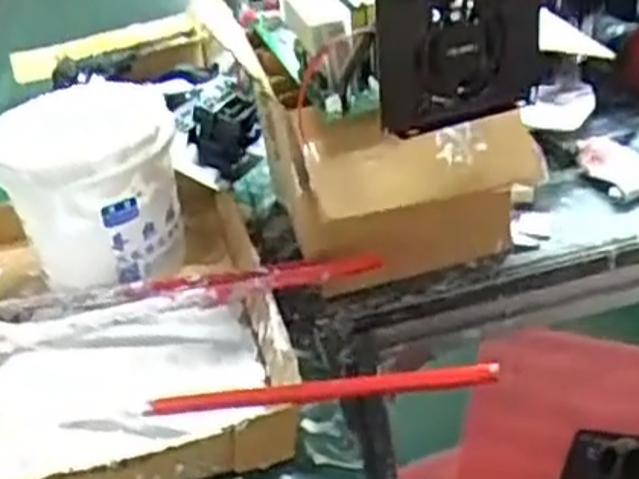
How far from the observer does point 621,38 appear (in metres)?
0.744

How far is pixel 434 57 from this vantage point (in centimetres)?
47.9

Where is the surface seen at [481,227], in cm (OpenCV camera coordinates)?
(10.3, -0.8, 59.5)

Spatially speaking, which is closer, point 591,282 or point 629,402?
point 591,282

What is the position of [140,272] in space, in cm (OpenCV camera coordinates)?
(-12.9, 2.4, 67.0)

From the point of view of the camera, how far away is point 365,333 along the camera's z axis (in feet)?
2.089

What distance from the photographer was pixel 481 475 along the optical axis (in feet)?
3.481

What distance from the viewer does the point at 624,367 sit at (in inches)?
42.41

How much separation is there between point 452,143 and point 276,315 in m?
0.152

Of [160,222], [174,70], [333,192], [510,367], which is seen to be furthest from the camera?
[510,367]

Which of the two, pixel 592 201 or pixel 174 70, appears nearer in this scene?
pixel 592 201

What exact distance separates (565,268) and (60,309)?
1.156 feet

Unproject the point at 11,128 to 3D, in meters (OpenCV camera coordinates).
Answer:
(-0.215, -0.077, 0.644)

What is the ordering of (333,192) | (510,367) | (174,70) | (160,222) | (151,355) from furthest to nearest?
1. (510,367)
2. (174,70)
3. (160,222)
4. (151,355)
5. (333,192)

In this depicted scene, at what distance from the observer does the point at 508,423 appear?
3.477 feet

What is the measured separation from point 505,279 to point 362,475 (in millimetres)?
195

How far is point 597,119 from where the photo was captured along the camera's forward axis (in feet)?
2.433

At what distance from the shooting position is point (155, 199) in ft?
2.165

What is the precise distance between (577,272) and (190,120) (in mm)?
349

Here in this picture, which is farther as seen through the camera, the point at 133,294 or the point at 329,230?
the point at 133,294

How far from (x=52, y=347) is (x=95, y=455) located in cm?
10.8

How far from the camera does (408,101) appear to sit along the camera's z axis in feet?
1.607

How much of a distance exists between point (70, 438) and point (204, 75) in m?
0.459
